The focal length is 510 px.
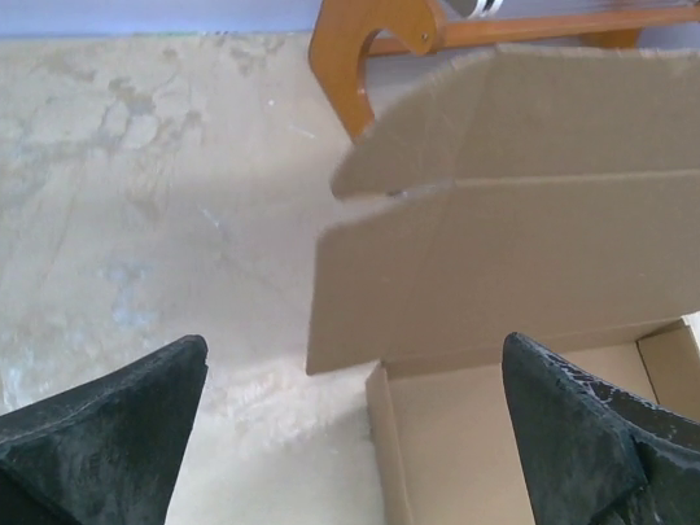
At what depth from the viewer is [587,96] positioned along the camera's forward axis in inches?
6.57

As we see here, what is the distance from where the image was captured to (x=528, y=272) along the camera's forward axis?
271 millimetres

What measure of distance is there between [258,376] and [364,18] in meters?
0.320

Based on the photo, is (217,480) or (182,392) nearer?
(182,392)

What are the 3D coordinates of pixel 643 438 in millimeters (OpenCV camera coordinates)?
(44, 26, 71)

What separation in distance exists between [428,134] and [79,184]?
352 millimetres

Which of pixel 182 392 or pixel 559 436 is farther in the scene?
pixel 182 392

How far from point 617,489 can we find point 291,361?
1.123 ft

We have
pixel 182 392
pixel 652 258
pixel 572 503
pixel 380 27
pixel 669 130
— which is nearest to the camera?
pixel 572 503

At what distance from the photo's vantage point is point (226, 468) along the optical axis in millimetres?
357

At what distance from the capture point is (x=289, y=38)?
22.36 inches

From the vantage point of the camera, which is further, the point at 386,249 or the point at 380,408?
the point at 380,408

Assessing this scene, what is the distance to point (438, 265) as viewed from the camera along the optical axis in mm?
243

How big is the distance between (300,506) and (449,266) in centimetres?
22.2

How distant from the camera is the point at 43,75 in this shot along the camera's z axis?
45.3 cm

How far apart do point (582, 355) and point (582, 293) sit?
0.157 m

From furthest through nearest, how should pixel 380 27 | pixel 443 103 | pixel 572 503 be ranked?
pixel 380 27
pixel 443 103
pixel 572 503

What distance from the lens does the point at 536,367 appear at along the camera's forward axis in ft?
0.384

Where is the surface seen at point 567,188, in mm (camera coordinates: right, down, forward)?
(92, -31, 209)

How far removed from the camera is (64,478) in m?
0.083

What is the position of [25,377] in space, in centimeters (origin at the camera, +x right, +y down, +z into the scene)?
(-21.6, 7.7, 34.6)

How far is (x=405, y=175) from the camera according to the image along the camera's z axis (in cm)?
17.7

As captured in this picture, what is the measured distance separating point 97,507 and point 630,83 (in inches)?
7.50
